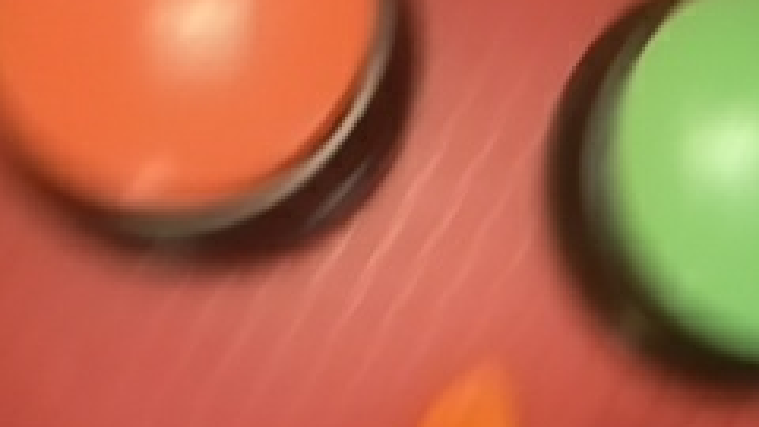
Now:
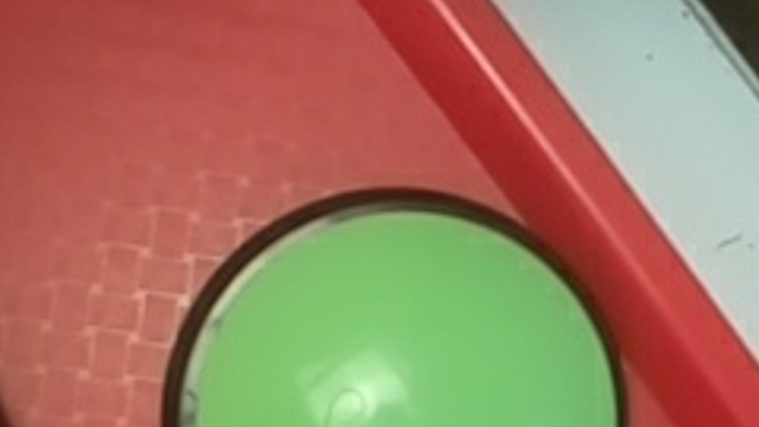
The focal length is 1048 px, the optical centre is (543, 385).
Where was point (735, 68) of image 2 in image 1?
out of view
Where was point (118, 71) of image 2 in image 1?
out of view
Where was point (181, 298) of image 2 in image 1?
[599, 18]
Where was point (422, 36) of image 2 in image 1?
out of view
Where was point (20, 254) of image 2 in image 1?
out of view
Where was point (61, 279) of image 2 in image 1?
out of view
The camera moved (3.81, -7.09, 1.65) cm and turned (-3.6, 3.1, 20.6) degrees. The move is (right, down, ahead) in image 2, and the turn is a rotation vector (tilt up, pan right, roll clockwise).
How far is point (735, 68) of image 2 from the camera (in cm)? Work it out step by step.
In image 1: out of view, so can't triangulate
Depth by eye ≈ 22.2 cm
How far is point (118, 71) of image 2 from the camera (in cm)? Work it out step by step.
In image 1: out of view, so can't triangulate
Depth by eye ≈ 19.3 cm
